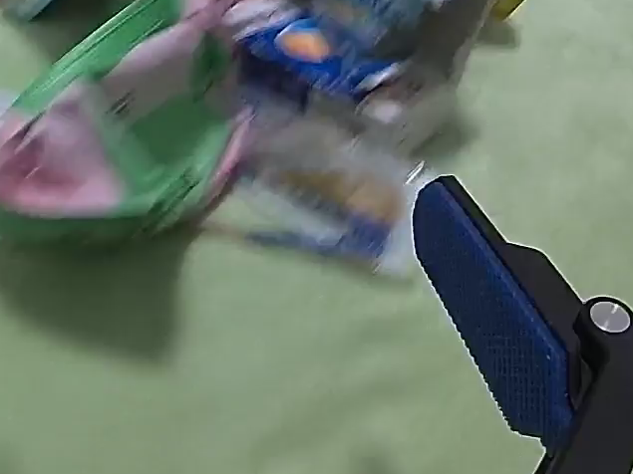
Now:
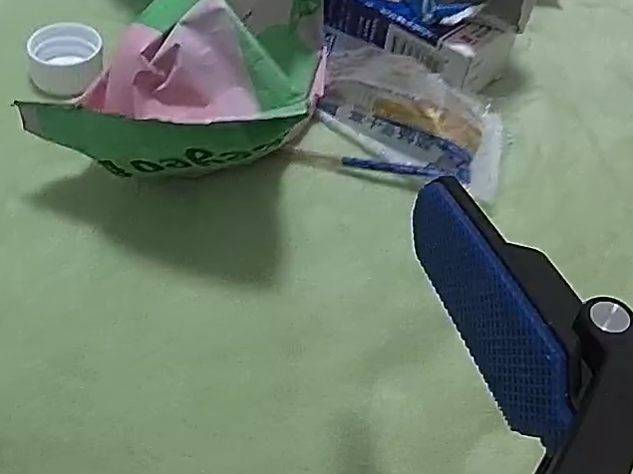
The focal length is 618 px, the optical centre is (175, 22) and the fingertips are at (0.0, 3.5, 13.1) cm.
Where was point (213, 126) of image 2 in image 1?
[72, 218]
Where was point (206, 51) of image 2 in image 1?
[69, 140]
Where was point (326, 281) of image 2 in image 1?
[222, 359]
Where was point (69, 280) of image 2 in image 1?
out of view
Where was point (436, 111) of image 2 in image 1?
[350, 181]
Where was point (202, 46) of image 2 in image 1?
[66, 135]
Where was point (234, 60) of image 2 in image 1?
[97, 149]
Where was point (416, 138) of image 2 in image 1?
[332, 209]
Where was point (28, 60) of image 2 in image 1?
out of view
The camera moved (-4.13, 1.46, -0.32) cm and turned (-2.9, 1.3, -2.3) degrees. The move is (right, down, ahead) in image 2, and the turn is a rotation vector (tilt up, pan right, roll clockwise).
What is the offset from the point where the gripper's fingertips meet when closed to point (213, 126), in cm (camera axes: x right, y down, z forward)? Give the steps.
Same point in image 1: (72, 218)
Lens distortion: small
Corrected for the turn = (72, 218) rotated by (2.9, -1.3, 2.3) degrees = (52, 180)
Disparity in x = 52 - 213 = -161 px
Pixels from centre = 52 - 175 = -123 px
Depth = (focal length * move right - pixels from centre * move ahead) / disparity = (618 * (-4.13) - (-123) * (-0.32)) / (-161) = (-2552.34 - 39.36) / (-161) = -2591.7 / (-161) = 16.1 cm
Right of the camera = (x - centre x) * depth / focal length = (213 - 175) * 16.1 / 618 = 1.0 cm
Down from the camera = (y - centre y) * depth / focal length = (126 - 22) * 16.1 / 618 = 2.7 cm
From the fingertips = (right, down, depth) - fingertips = (1.0, 2.7, 16.1) - (0.0, 3.5, 13.1) = (1.0, -0.8, 3.0) cm
Would closing now pinch that exact spot? no
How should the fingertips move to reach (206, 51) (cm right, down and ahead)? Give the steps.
Same point in image 1: (69, 140)
Lens distortion: small
Corrected for the turn = (69, 140) rotated by (2.9, -1.3, 2.3) degrees = (51, 104)
Disparity in x = 51 - 206 = -155 px
Pixels from centre = 51 - 175 = -124 px
Depth = (focal length * move right - pixels from centre * move ahead) / disparity = (618 * (-4.13) - (-124) * (-0.32)) / (-155) = (-2552.34 - 39.68) / (-155) = -2592.02 / (-155) = 16.7 cm
Right of the camera = (x - centre x) * depth / focal length = (206 - 175) * 16.7 / 618 = 0.8 cm
Down from the camera = (y - centre y) * depth / focal length = (51 - 22) * 16.7 / 618 = 0.8 cm
From the fingertips = (right, down, depth) - fingertips = (0.8, 0.8, 16.7) - (0.0, 3.5, 13.1) = (0.8, -2.7, 3.6) cm
Would closing now pinch that exact spot? no
